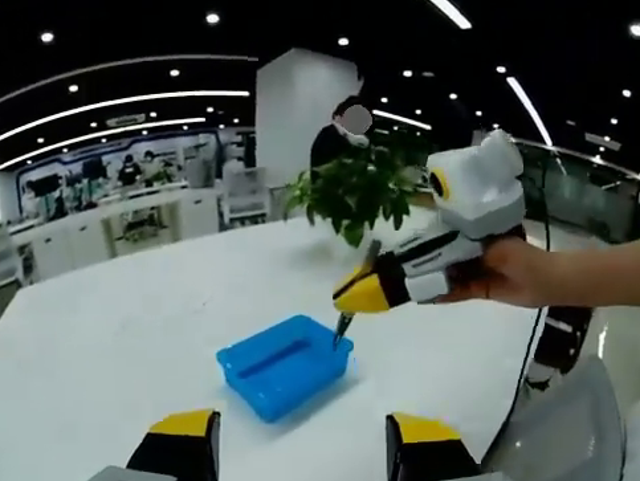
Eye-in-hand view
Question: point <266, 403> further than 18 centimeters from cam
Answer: Yep

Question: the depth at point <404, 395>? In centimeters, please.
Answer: 34.5

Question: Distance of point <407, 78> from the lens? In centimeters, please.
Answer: 379.4

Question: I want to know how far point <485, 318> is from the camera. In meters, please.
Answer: 0.531

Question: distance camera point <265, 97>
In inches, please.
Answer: 137.1

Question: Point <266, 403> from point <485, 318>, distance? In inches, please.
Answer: 19.8

